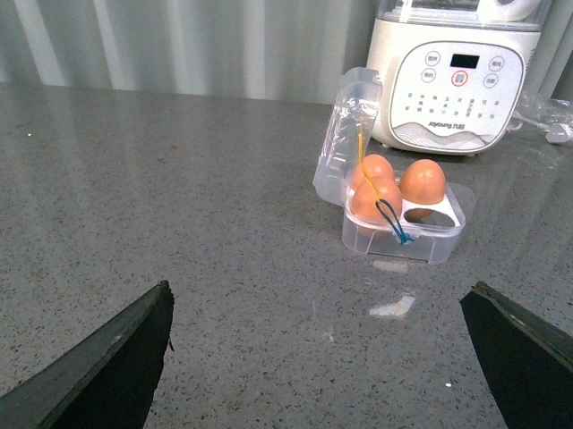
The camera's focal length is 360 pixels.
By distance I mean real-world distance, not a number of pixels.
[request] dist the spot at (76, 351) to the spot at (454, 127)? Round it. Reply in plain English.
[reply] The direct distance between the spot at (76, 351) and the spot at (454, 127) works out to 50 centimeters.
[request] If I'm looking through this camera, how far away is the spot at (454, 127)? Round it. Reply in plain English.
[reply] From where the picture was taken, the spot at (454, 127) is about 47 centimeters away.
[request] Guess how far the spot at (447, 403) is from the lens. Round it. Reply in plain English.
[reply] The spot at (447, 403) has a depth from the camera of 20 centimeters.
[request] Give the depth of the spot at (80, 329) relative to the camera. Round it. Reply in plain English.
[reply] From where the picture was taken, the spot at (80, 329) is about 23 centimeters away.
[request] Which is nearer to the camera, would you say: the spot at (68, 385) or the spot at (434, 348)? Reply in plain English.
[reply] Of the spot at (68, 385) and the spot at (434, 348), the one in front from the camera's view is the spot at (68, 385).
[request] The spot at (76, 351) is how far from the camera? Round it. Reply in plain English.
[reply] The depth of the spot at (76, 351) is 7 centimeters.
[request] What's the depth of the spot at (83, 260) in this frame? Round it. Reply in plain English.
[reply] The spot at (83, 260) lies at roughly 29 centimeters from the camera.
